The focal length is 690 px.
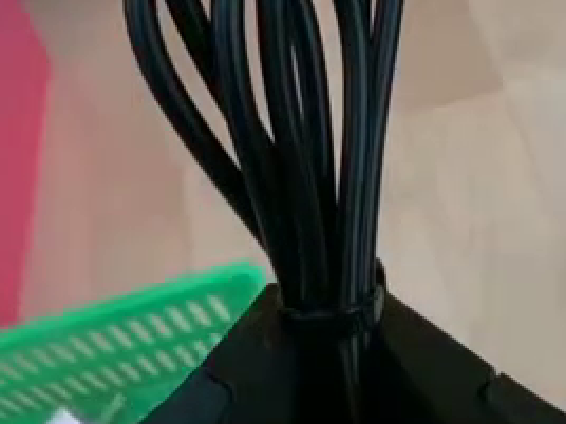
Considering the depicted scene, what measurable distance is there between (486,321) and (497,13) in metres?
0.14

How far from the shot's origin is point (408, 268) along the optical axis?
0.866 feet

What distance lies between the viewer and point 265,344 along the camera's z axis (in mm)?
81

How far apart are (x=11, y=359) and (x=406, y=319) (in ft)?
0.57

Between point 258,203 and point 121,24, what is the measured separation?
0.964ft

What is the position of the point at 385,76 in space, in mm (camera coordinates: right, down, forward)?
(14, -18, 92)

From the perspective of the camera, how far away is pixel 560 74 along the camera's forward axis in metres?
0.29

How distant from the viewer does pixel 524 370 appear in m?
0.24

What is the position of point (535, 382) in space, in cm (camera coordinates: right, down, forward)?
(8.5, 5.8, 23.7)

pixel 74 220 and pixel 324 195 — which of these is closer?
pixel 324 195

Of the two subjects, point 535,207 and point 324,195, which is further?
point 535,207

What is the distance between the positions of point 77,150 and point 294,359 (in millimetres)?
265

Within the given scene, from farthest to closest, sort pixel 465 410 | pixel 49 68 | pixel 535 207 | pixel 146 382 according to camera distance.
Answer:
pixel 49 68 → pixel 535 207 → pixel 146 382 → pixel 465 410

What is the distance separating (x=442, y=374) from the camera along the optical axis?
0.07 meters

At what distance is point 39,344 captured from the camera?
0.22 metres

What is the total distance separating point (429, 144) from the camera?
0.29 meters

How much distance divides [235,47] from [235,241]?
201 mm

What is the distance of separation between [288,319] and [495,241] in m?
0.19

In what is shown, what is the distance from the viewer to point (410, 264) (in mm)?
265

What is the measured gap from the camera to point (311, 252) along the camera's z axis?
3.53 inches

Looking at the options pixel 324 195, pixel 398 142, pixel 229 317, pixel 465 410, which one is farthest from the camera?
pixel 398 142

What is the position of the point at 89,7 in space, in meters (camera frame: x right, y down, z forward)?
(-0.106, -0.112, 0.364)
